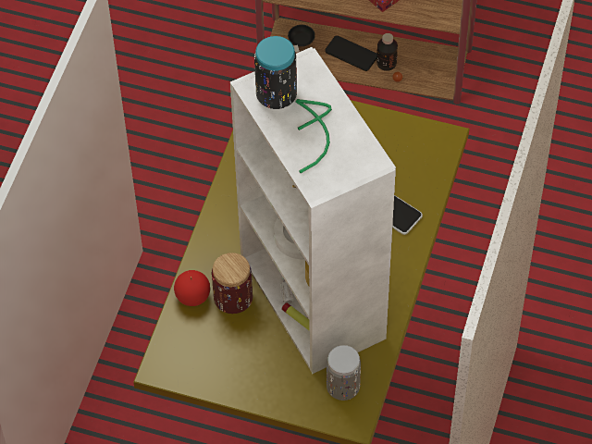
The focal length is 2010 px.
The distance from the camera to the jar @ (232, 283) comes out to 417 centimeters.
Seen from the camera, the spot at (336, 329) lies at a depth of 409 centimeters.
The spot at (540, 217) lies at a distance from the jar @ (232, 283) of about 156 centimeters.
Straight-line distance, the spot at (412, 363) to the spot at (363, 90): 89 centimeters.
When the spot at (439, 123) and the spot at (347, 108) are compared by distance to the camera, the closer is the spot at (347, 108).
